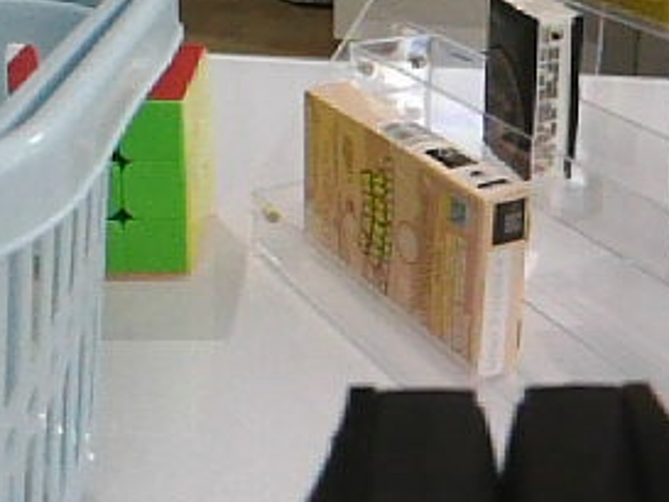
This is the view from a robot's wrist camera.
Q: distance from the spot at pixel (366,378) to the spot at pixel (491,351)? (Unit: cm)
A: Looks like 5.5 centimeters.
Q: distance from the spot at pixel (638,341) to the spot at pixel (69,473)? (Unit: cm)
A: Looks like 25.6 centimeters.
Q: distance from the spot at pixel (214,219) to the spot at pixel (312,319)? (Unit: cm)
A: Looks like 11.6 centimeters.
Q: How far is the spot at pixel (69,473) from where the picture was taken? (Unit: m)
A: It's 0.405 meters away.
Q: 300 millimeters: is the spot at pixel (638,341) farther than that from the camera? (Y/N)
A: Y
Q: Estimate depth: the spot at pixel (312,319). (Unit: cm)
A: Somewhere near 55.7 centimeters.
